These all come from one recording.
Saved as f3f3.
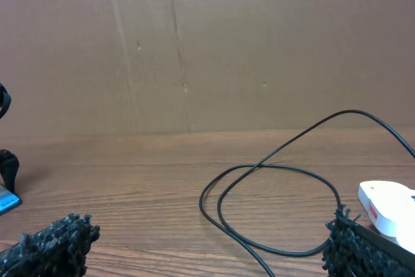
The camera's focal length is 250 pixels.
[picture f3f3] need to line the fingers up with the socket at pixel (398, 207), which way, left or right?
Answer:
right
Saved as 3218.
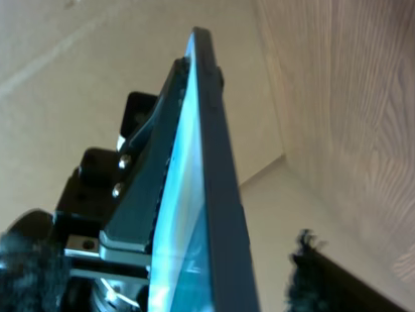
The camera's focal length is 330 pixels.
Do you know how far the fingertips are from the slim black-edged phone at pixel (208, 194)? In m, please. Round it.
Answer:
0.03 m
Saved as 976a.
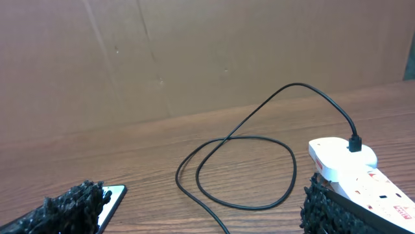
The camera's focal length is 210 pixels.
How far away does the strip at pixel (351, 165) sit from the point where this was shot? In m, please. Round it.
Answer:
0.27 m
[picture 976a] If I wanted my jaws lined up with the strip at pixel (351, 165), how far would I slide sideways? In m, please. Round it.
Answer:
right by 0.19 m
